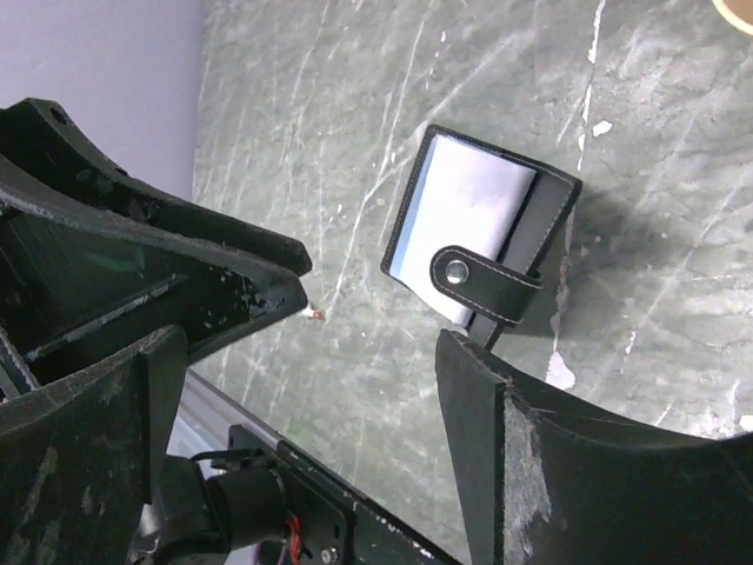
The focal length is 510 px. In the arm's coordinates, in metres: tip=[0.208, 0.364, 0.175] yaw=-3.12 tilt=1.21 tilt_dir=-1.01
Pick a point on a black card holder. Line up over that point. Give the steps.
Black card holder: at (492, 285)
Where the gripper would land: (595, 330)
Offset right in the picture ≈ -0.002 m
Offset up in the picture ≈ 0.020 m
Picture right, in the arm's axes = (cos(yaw), sin(yaw)) = (cos(-3.12), sin(-3.12)) = (-1.000, -0.022)
Picture up, in the arm's axes = (-sin(yaw), cos(yaw)) = (0.022, -1.000)
Move = offset right × picture right + offset up × picture up = -0.002 × (-1.000, -0.022) + 0.020 × (0.022, -1.000) = (0.002, -0.020) m
Goal = tip + move = (0.208, 0.364) + (0.002, -0.020) = (0.210, 0.344) m
Distance to move = √(0.002² + (-0.020)²) = 0.02010 m
Lined up before moving (within 0.02 m)? 0.02010 ≥ 0.02, so no
